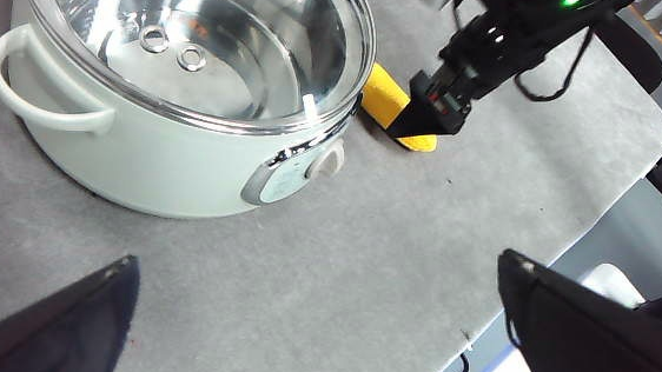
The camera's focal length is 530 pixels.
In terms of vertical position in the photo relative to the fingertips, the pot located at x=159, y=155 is further up.
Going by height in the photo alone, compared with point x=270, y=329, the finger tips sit higher.
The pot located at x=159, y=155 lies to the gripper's left.
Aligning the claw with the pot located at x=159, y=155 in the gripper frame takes 9.7 cm to the left and 3.8 cm down.
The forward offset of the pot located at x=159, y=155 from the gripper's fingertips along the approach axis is 18.9 cm.
